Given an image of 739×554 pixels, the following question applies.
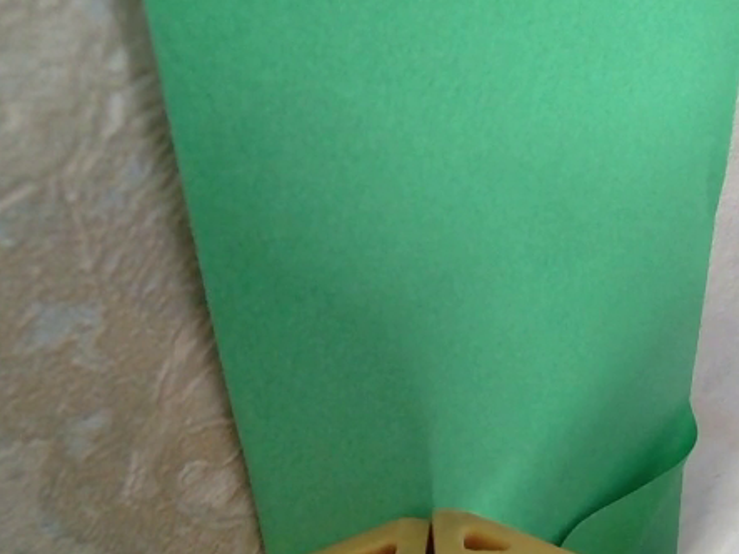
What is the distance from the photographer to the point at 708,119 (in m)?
0.11

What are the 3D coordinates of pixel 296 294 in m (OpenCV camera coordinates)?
(-0.007, 0.002, 0.066)

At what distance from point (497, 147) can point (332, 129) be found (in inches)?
0.93

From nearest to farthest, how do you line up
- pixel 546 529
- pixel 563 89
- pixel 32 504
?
pixel 32 504, pixel 563 89, pixel 546 529

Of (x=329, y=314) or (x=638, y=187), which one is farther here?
(x=638, y=187)

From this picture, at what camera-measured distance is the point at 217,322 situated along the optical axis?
0.06 metres

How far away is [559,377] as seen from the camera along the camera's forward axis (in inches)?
3.95

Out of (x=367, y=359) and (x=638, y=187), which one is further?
(x=638, y=187)

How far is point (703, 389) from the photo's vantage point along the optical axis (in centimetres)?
14.0

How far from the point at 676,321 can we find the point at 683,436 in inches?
1.31

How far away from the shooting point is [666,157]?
10.1 centimetres

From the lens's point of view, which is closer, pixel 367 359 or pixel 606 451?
pixel 367 359

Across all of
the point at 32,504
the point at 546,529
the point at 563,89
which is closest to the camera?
the point at 32,504

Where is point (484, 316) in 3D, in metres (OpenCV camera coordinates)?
(0.015, 0.005, 0.084)

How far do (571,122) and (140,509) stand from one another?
0.07 metres

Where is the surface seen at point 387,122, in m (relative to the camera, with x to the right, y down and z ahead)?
(0.002, -0.016, 0.066)

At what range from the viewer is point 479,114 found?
7.4 cm

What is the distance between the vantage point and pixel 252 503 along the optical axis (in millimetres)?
71

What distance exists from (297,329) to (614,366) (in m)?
0.07

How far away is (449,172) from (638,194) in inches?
1.63

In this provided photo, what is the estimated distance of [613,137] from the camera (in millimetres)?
90

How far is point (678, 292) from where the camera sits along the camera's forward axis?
4.61 inches

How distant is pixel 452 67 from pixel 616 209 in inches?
1.61
